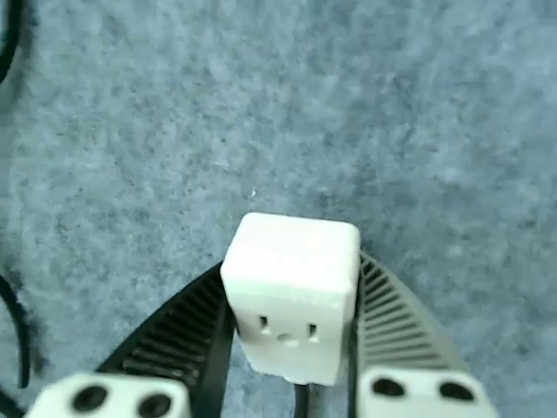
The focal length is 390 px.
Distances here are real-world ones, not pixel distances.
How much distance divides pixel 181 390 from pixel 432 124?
0.296ft

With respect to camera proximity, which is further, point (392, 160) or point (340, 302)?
point (392, 160)

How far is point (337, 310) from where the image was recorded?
0.092 m

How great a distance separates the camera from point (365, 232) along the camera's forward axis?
0.120m

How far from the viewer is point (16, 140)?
119 mm

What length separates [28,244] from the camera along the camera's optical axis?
131 mm

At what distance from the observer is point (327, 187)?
0.378ft

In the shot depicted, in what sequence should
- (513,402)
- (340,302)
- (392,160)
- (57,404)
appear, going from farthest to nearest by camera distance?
(513,402) > (392,160) > (340,302) > (57,404)

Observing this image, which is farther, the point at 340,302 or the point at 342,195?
the point at 342,195

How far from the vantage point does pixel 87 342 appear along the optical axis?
144 millimetres

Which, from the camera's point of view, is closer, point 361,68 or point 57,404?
point 57,404

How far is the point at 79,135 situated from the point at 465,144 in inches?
4.36

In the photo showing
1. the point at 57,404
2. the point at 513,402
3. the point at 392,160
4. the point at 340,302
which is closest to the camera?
the point at 57,404

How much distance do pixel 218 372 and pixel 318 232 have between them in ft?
0.135

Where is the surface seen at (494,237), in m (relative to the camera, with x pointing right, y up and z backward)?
(0.065, -0.008, -0.119)

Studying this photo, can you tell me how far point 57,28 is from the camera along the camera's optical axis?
0.348ft

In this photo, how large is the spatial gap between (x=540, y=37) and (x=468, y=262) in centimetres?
6.5

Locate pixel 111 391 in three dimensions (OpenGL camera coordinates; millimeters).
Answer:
(-31, -33, -73)

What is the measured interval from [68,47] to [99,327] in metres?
0.093

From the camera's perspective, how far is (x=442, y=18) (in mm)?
99

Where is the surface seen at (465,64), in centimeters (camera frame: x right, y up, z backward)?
(4.9, 3.8, -10.3)

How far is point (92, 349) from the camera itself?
0.476 ft

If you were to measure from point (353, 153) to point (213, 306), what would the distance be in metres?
0.057
